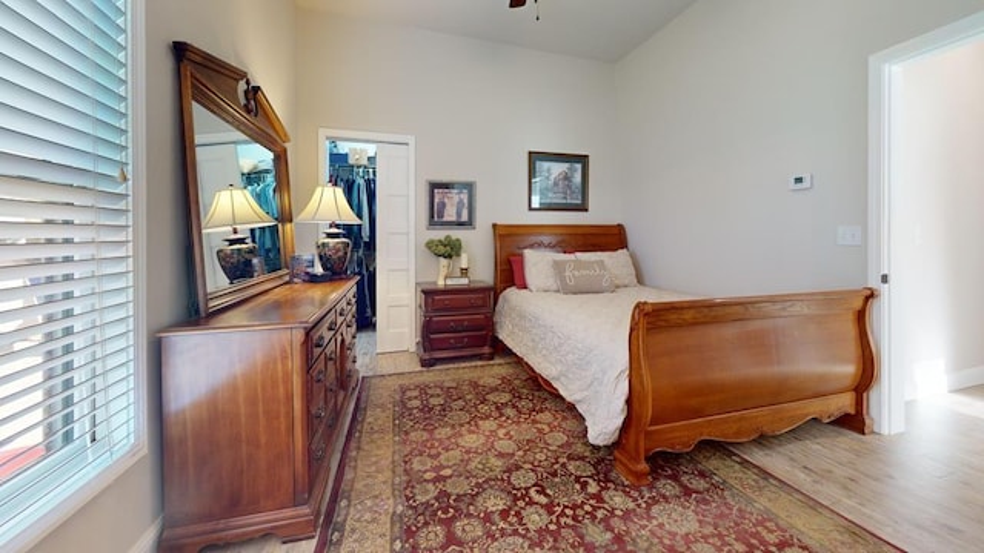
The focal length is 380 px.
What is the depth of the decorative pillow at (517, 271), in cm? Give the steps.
Endpoints: (515, 254), (519, 289)
Actual size ≈ 35.1 cm
Size in pixels = √((519 - 515)² + (289 - 254)²) = 35 px
Depth = focal length · actual size / size in pixels = 380 · 35.1 / 35 = 381.1 cm
